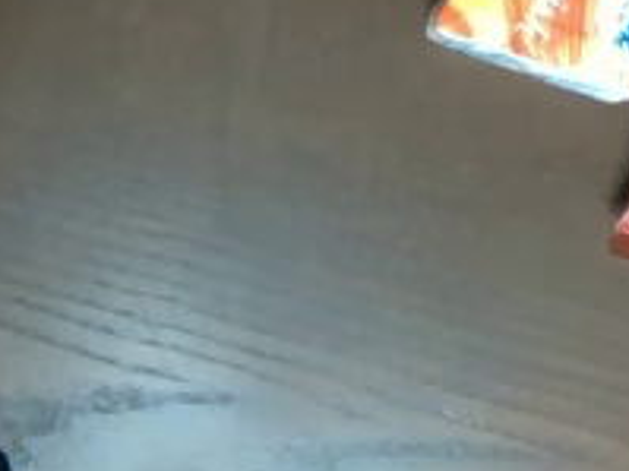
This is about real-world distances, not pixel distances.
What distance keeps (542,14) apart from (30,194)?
182 millimetres

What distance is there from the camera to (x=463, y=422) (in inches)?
14.64

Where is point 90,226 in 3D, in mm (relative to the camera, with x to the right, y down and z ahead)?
(-74, -4, 368)

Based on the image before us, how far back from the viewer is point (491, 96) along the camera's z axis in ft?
1.164

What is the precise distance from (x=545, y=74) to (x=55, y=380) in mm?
196

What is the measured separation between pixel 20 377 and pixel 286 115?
126 millimetres

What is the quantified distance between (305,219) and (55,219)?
8.3cm

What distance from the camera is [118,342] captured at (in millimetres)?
373

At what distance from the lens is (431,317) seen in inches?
14.45

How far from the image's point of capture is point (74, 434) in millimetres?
378

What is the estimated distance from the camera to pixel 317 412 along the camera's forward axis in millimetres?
374

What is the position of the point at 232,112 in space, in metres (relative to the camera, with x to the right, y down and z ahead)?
(-0.027, -0.043, 0.360)

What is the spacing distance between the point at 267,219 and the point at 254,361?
5.0 centimetres

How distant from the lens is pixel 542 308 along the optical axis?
0.365 metres

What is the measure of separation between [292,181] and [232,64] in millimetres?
45

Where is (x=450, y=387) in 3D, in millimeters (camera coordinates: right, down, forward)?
(50, 54, 370)

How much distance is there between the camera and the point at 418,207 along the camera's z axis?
0.362 metres

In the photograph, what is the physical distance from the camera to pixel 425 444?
374mm
